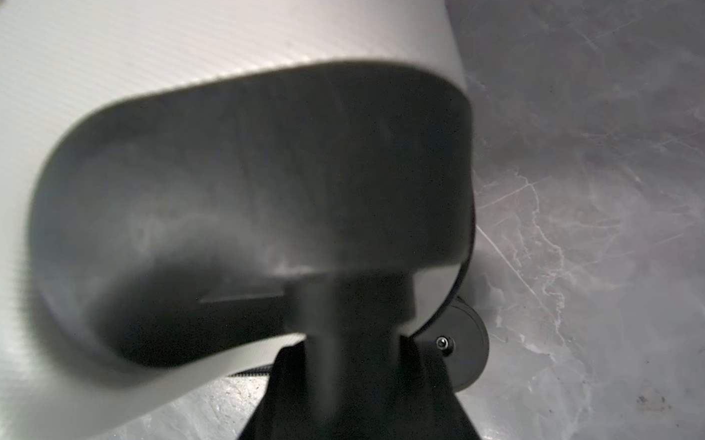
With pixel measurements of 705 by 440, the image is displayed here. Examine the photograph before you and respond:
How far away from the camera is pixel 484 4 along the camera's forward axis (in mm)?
258

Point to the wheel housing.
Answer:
(256, 195)

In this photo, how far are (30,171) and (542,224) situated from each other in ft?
0.875

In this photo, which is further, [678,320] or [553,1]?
[553,1]

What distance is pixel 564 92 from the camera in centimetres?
24.2

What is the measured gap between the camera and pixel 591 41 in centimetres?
23.9

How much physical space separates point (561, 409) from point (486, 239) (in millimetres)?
120

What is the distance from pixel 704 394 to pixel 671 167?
0.457ft

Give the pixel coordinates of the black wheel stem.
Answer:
(330, 339)

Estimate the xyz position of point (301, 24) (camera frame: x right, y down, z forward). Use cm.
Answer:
(-0.8, -2.9, 5.3)

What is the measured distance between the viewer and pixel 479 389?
0.248 metres

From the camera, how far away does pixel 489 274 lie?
24.9 centimetres

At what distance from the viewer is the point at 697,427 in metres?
0.217

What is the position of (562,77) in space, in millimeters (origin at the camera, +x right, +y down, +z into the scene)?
(153, -97, 243)

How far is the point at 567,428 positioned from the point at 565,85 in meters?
0.227

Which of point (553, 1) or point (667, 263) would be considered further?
point (553, 1)

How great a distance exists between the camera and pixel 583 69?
0.240m

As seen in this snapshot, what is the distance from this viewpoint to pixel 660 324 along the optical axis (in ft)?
0.733
